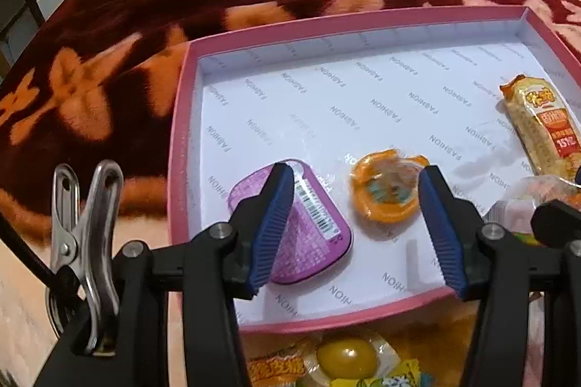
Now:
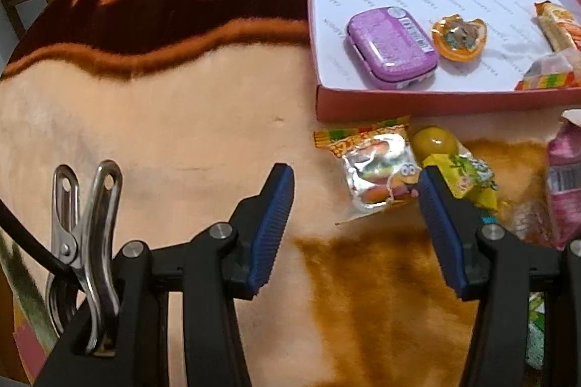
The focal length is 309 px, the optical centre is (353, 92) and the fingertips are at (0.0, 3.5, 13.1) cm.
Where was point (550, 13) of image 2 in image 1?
[521, 99]
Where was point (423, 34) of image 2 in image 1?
[326, 207]
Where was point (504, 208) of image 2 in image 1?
out of view
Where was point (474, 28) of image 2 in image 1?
[410, 171]
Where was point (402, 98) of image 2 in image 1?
[290, 329]
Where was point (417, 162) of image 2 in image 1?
[323, 385]
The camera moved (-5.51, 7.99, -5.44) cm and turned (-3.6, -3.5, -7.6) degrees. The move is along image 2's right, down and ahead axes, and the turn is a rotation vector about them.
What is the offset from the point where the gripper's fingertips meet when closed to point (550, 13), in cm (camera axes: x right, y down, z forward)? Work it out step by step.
Match in image 1: (521, 99)
Lens distortion: too large to triangulate
Estimated depth ~ 22.8 cm
Right of the camera ~ 17.5 cm
Down from the camera ~ -7.1 cm
Offset = (right, down, depth) - fingertips = (17.5, -7.1, 22.8) - (0.0, 3.5, 13.1) = (17.5, -10.6, 9.7) cm
Between the fingers? no
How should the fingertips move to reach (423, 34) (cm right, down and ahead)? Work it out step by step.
Match in image 1: (326, 207)
Lens distortion: small
Without the rotation = (326, 207) rotated by (3.6, 3.5, 7.6) degrees = (332, 182)
Parallax in y = 182 - 34 = 148 px
Pixels from centre = 182 - 92 = 90 px
Depth = (focal length * move down - pixels from centre * move ahead) / parallax = (309 * 7.99 - 90 * (-5.44)) / 148 = (2468.91 - (-489.6)) / 148 = 2958.51 / 148 = 20.0 cm
Right of the camera = (x - centre x) * depth / focal length = (423 - 353) * 20.0 / 309 = 4.5 cm
Down from the camera = (y - centre y) * depth / focal length = (34 - 92) * 20.0 / 309 = -3.8 cm
Offset = (right, down, depth) - fingertips = (4.5, -3.8, 20.0) - (0.0, 3.5, 13.1) = (4.5, -7.3, 6.9) cm
Between the fingers? no
